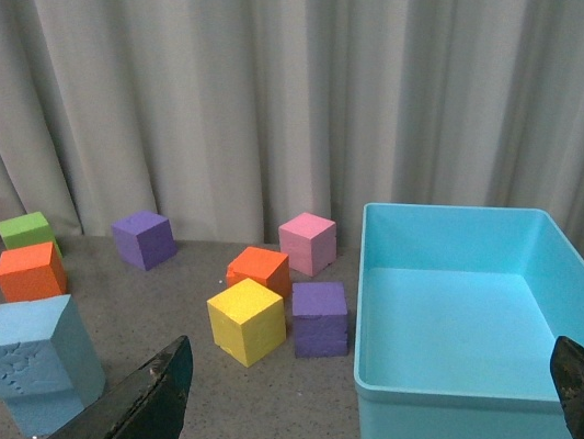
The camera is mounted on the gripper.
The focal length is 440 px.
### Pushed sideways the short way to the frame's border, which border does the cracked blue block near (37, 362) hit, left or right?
left

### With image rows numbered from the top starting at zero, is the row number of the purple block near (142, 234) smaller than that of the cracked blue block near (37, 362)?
yes

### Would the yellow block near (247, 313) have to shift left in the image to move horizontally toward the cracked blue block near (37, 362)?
yes

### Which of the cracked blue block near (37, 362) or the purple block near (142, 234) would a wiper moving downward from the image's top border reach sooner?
the purple block

